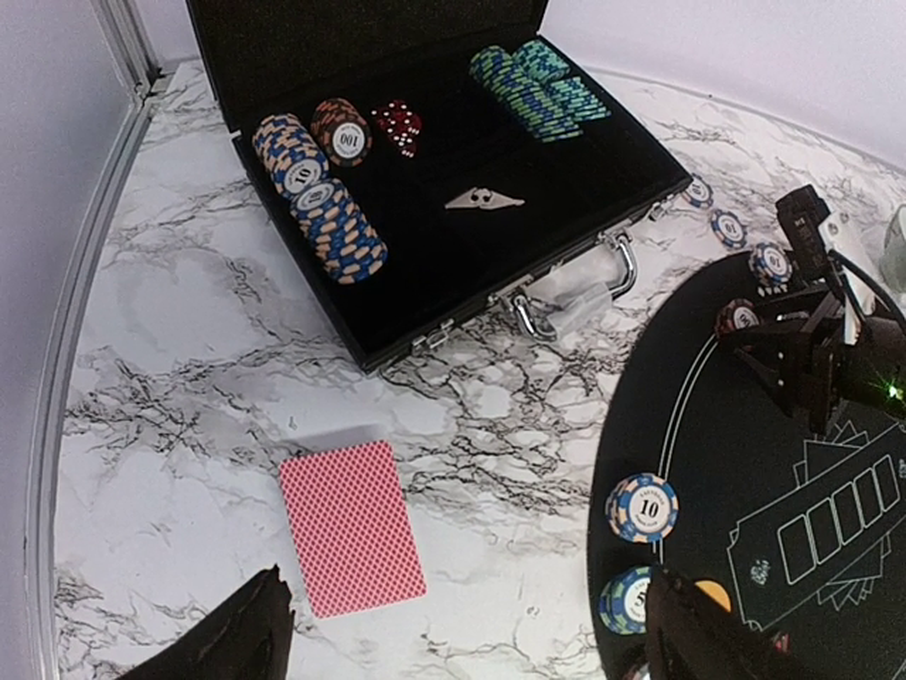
(1) Tell me how the hand must move, in its own frame, to be at the black case seen at column 278, row 55. Measure in meters. No need to be exact.
Solution: Left 0.13 meters, up 0.16 meters, forward 0.26 meters.
(2) what sideways move puts the gripper in line with the red-backed card seen at column 350, row 527 in meters? No need to be exact.
Solution: Left 0.06 meters.
(3) What is the projected distance from the fingertips to the red-backed card seen at column 350, row 527 along the approach direction in meters? No need to be exact.
Solution: 0.12 meters.
